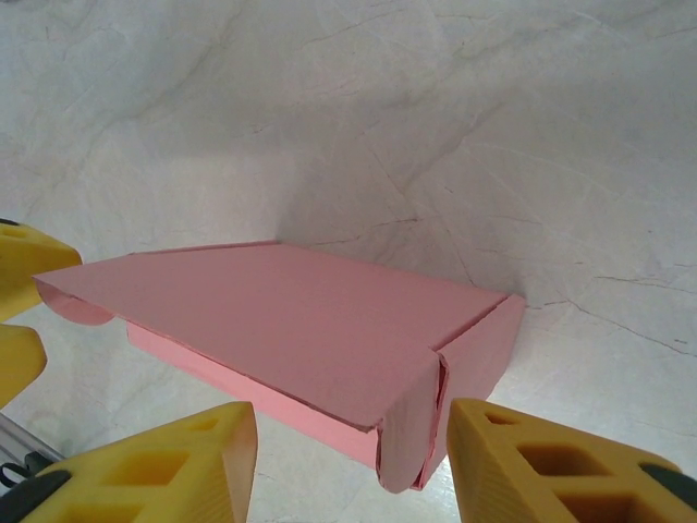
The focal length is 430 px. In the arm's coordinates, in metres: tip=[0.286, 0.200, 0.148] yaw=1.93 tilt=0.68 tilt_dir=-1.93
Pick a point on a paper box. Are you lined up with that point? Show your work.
Paper box: at (356, 353)
Going straight down, the gripper lands at: (350, 424)
Offset right in the image ≈ -0.010 m
Offset up in the image ≈ 0.009 m
Image right, in the arm's axes = (cos(yaw), sin(yaw)) = (cos(1.93), sin(1.93)) = (-0.352, 0.936)
Image up, in the arm's axes = (-sin(yaw), cos(yaw)) = (-0.936, -0.352)
Move = offset right * image right + offset up * image up = -0.010 * (-0.352, 0.936) + 0.009 * (-0.936, -0.352) = (-0.005, -0.013) m
New position = tip + move = (0.286, 0.200) + (-0.005, -0.013) = (0.281, 0.187) m
Length of the move = sqrt((-0.005)^2 + (-0.013)^2) = 0.014 m
Lined up (within 0.02 m)? 0.014 < 0.02, so yes
